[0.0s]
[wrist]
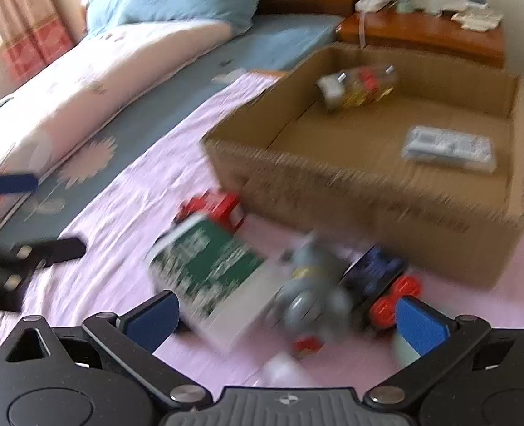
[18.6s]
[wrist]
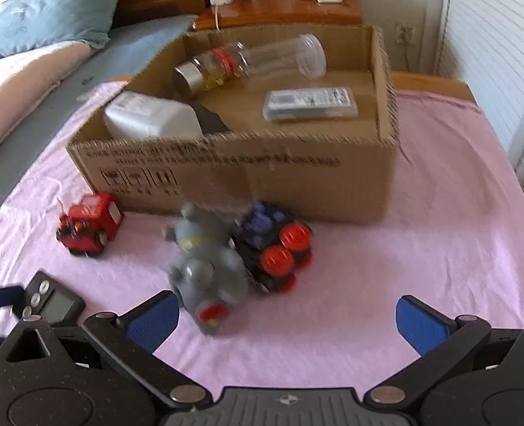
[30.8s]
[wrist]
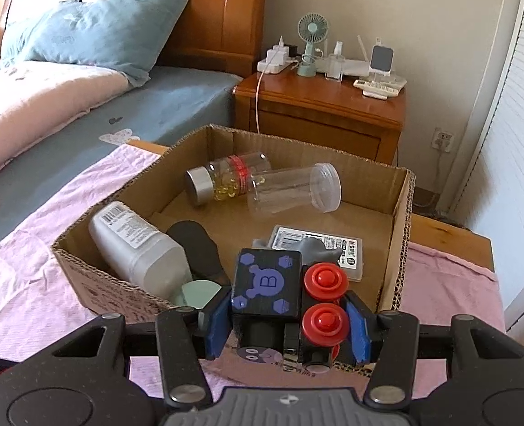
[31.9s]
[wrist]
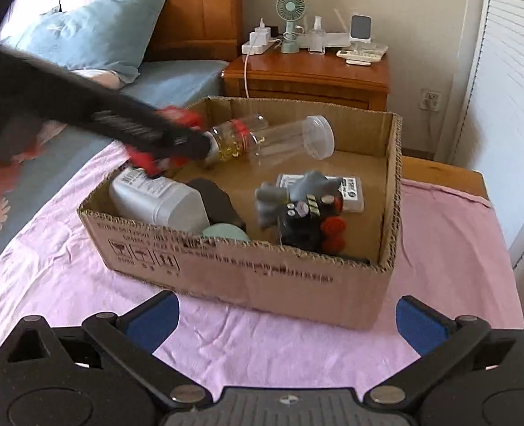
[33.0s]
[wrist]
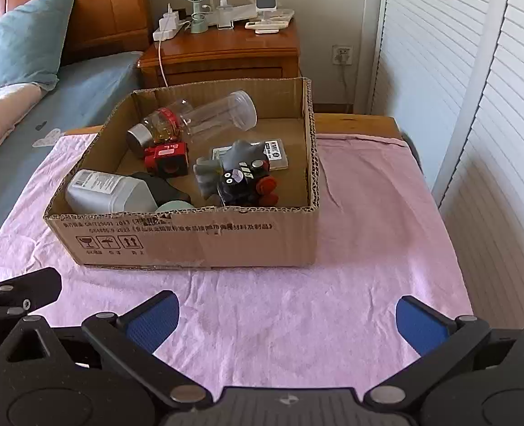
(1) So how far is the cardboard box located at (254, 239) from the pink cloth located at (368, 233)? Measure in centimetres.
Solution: ~12.4 centimeters.
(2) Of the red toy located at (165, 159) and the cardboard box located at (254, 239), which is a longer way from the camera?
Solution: The red toy.
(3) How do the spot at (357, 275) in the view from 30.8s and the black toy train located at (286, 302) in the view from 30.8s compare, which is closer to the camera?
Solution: The black toy train located at (286, 302) in the view from 30.8s.
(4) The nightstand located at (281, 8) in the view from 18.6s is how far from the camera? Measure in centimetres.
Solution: ~83.4 centimeters.
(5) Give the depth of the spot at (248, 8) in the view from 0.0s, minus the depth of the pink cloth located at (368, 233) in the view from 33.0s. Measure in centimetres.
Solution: 60.8 centimeters.
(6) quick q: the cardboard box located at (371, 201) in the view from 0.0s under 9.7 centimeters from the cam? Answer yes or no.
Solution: No.
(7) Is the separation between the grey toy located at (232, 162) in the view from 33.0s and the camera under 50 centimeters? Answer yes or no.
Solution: Yes.
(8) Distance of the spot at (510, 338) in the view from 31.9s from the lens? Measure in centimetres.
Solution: ~6.9 centimeters.
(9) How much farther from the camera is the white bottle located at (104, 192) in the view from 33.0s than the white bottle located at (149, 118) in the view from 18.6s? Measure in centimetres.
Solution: 4.1 centimeters.
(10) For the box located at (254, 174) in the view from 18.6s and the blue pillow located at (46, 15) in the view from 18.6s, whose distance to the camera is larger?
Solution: The blue pillow.
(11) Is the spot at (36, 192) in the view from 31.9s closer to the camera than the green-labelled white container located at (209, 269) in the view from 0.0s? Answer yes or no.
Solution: No.
